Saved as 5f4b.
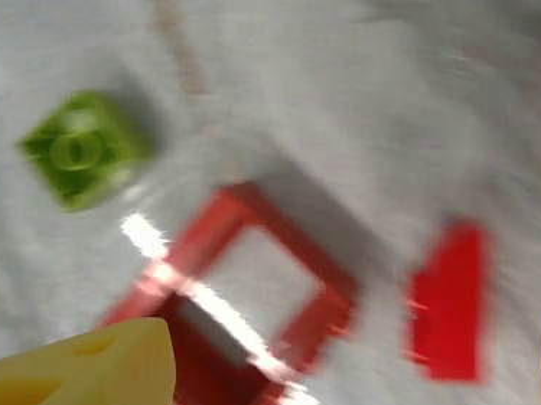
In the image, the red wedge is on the right.
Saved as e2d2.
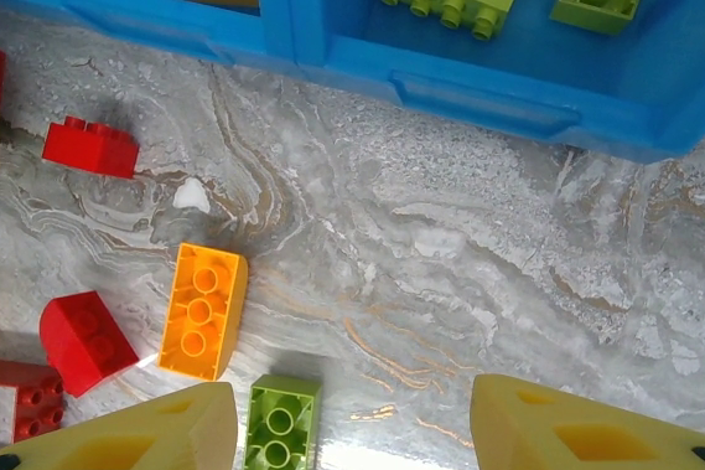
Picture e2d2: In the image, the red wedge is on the left.
